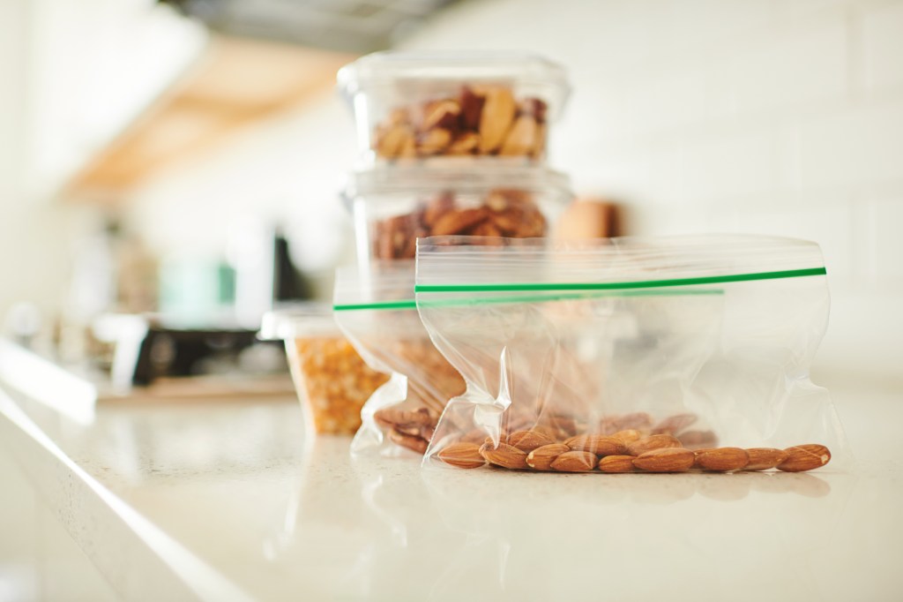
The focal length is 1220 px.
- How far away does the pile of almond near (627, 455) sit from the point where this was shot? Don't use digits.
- forty-nine centimetres
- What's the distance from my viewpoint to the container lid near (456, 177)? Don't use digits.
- sixty-one centimetres
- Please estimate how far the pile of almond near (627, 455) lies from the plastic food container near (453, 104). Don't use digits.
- twenty centimetres
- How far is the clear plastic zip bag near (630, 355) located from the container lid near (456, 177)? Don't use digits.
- fourteen centimetres
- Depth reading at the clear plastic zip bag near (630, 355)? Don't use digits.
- fifty-three centimetres
